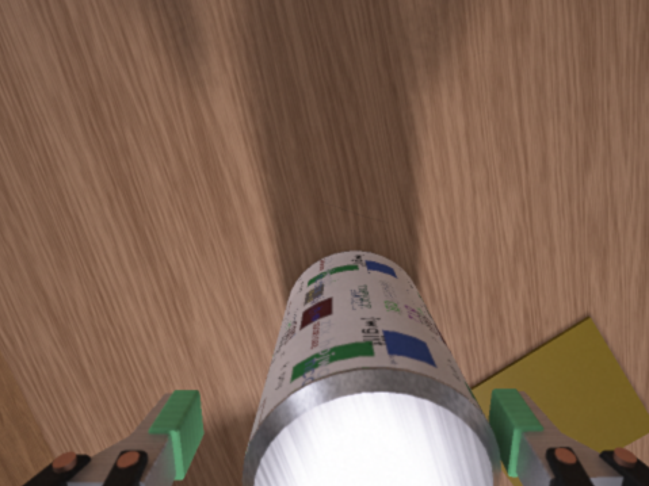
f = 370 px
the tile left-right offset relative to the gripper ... Right 14.0 centimetres
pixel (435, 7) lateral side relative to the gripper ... Right
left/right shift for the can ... Right 0.5 centimetres
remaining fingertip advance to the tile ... 8.9 centimetres
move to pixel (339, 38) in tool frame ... Left 0.2 centimetres, up 13.1 centimetres, forward 8.9 centimetres
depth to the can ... 9.7 centimetres
